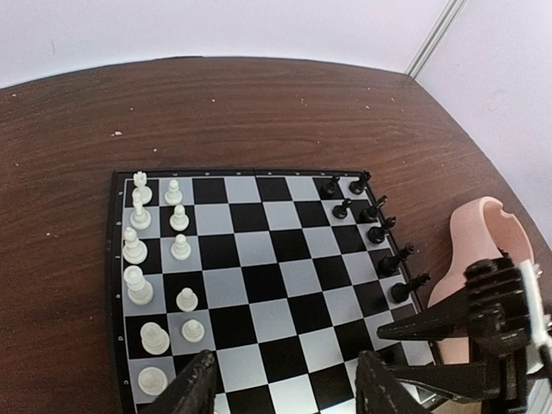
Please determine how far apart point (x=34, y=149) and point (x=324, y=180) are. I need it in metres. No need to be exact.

roughly 0.34 metres

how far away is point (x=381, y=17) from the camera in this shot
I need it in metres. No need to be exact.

It's about 0.54 metres away.

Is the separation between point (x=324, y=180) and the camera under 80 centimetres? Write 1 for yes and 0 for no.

1

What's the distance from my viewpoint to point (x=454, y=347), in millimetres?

I'd say 232 millimetres.

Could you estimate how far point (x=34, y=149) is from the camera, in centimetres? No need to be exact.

Estimated at 24 centimetres.

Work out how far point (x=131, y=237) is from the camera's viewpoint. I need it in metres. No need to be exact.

I'd estimate 0.18 metres.

